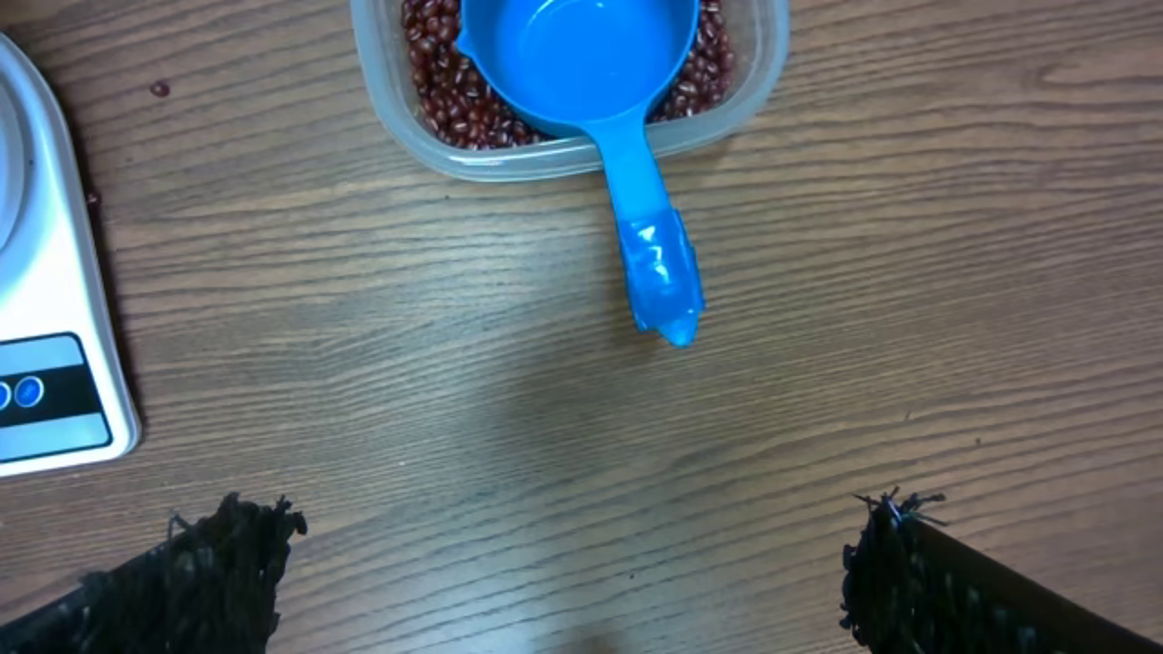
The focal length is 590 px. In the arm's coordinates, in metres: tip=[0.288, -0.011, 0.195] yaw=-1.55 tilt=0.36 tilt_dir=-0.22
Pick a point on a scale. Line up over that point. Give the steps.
Scale: at (69, 426)
Where the gripper would land: (542, 363)
Offset right in the image: about -0.217 m
Offset up in the image: about -0.026 m
Image right, in the arm's axes = (cos(yaw), sin(yaw)) = (cos(-1.55), sin(-1.55)) = (0.021, -1.000)
Image up, in the arm's axes = (-sin(yaw), cos(yaw)) = (1.000, 0.021)
Move = offset right * image right + offset up * image up = -0.217 * (0.021, -1.000) + (-0.026) * (1.000, 0.021) = (-0.031, 0.216) m
New position = tip + move = (0.288, -0.011) + (-0.031, 0.216) = (0.257, 0.205) m
Length of the move = sqrt((-0.031)^2 + 0.216^2) = 0.218 m
Lined up before moving (within 0.02 m)? 0.218 >= 0.02, so no
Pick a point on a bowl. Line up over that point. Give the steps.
Bowl: at (558, 157)
Where the gripper would land: (542, 363)
Offset right in the image: about 0.005 m
Offset up in the image: about 0.088 m
Image right, in the arm's axes = (cos(yaw), sin(yaw)) = (cos(-1.55), sin(-1.55)) = (0.021, -1.000)
Image up, in the arm's axes = (-sin(yaw), cos(yaw)) = (1.000, 0.021)
Move = offset right * image right + offset up * image up = 0.005 * (0.021, -1.000) + 0.088 * (1.000, 0.021) = (0.088, -0.003) m
New position = tip + move = (0.288, -0.011) + (0.088, -0.003) = (0.376, -0.014) m
Length of the move = sqrt(0.088^2 + (-0.003)^2) = 0.088 m
Lined up before moving (within 0.02 m)? 0.088 >= 0.02, so no
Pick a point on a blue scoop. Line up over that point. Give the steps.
Blue scoop: at (578, 57)
Where the gripper would land: (542, 363)
Offset right in the image: about 0.016 m
Offset up in the image: about 0.139 m
Image right, in the arm's axes = (cos(yaw), sin(yaw)) = (cos(-1.55), sin(-1.55)) = (0.021, -1.000)
Image up, in the arm's axes = (-sin(yaw), cos(yaw)) = (1.000, 0.021)
Move = offset right * image right + offset up * image up = 0.016 * (0.021, -1.000) + 0.139 * (1.000, 0.021) = (0.139, -0.013) m
New position = tip + move = (0.288, -0.011) + (0.139, -0.013) = (0.427, -0.024) m
Length of the move = sqrt(0.139^2 + (-0.013)^2) = 0.140 m
Lined up before moving (within 0.02 m)? 0.140 >= 0.02, so no
